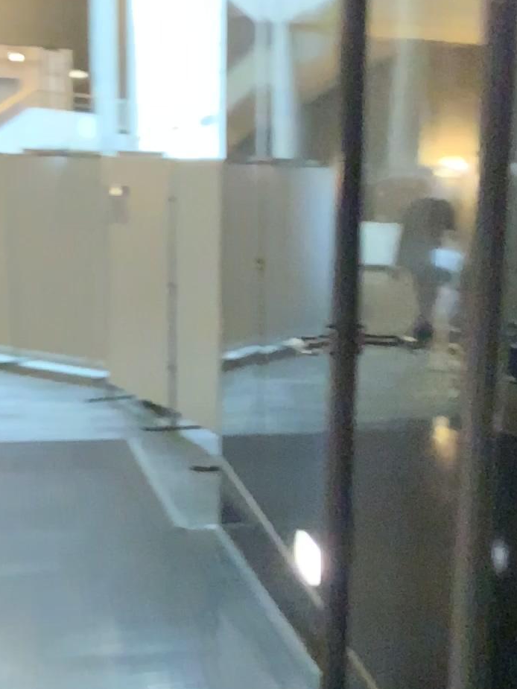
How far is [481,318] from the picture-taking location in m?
1.81

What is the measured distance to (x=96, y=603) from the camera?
424 centimetres

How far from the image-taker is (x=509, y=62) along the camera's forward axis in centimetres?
171

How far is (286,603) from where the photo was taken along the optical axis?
390 centimetres

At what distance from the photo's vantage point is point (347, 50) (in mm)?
2467

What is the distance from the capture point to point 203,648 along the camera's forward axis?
12.7ft

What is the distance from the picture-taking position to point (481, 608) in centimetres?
188

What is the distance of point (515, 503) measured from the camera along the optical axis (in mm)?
1755

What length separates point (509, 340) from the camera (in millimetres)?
1747

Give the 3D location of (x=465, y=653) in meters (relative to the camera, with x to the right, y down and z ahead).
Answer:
(0.34, 0.51, 1.94)
